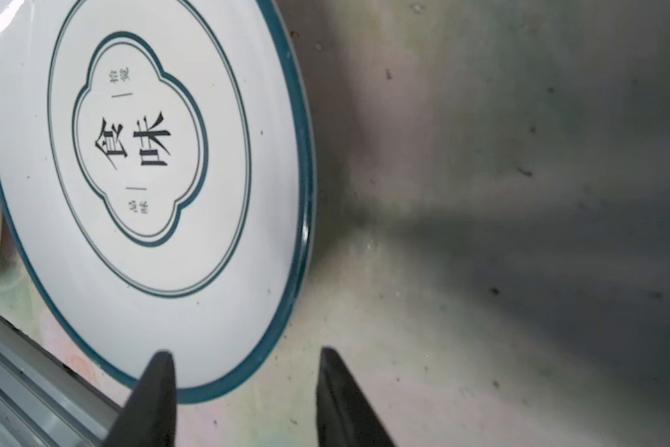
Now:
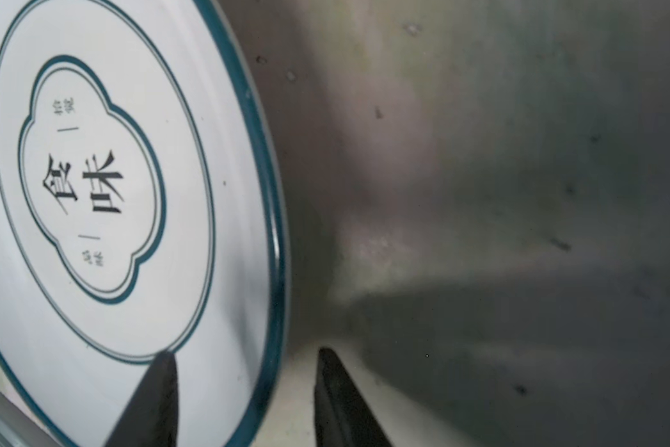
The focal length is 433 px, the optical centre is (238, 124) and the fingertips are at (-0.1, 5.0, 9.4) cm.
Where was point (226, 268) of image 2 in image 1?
[260, 201]
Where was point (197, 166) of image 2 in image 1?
[238, 121]
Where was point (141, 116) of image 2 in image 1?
[190, 81]
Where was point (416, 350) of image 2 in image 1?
[413, 266]
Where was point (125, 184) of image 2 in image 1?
[171, 140]
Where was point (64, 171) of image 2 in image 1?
[116, 131]
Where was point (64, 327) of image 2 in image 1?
[106, 270]
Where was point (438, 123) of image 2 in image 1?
[435, 82]
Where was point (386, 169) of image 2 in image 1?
[394, 119]
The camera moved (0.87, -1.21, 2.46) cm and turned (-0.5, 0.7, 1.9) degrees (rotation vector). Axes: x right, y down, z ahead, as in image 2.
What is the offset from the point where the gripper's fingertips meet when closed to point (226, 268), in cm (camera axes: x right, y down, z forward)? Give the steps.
In image 1: (260, 201)
Lens distortion: small
Corrected for the turn = (260, 201) rotated by (0.5, -0.7, -1.9) degrees = (257, 196)
Disparity in y = 196 − 268 = -72 px
Pixels from centre = 196 − 124 = 72 px
Depth = (focal length × move down − pixels from centre × move ahead) ÷ disparity = (433 × (-1.21) − 72 × 2.46) ÷ (-72) = (-523.93 − 177.12) ÷ (-72) = -701.05 ÷ (-72) = 9.7 cm
Right of the camera ≈ -0.3 cm
Down from the camera ≈ 3.0 cm
From the fingertips = (right, down, depth) − fingertips = (-0.3, 3.0, 9.7) − (-0.1, 5.0, 9.4) = (-0.2, -2.0, 0.3) cm
Between the fingers? maybe
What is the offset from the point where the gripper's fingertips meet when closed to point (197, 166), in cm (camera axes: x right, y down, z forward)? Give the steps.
In image 1: (238, 121)
Lens distortion: small
Corrected for the turn = (238, 121) rotated by (0.5, -0.7, -1.9) degrees = (233, 117)
Disparity in y = 117 − 166 = -49 px
Pixels from centre = 117 − 124 = -7 px
Depth = (focal length × move down − pixels from centre × move ahead) ÷ disparity = (433 × (-1.21) − (-7) × 2.46) ÷ (-49) = (-523.93 − (-17.22)) ÷ (-49) = -506.71 ÷ (-49) = 10.3 cm
Right of the camera = (x − centre x) × depth ÷ focal length = (197 − 238) × 10.3 ÷ 433 = -1.0 cm
Down from the camera = (y − centre y) × depth ÷ focal length = (166 − 124) × 10.3 ÷ 433 = 1.0 cm
From the fingertips = (right, down, depth) − fingertips = (-1.0, 1.0, 10.3) − (-0.1, 5.0, 9.4) = (-0.9, -4.0, 0.9) cm
Between the fingers? no
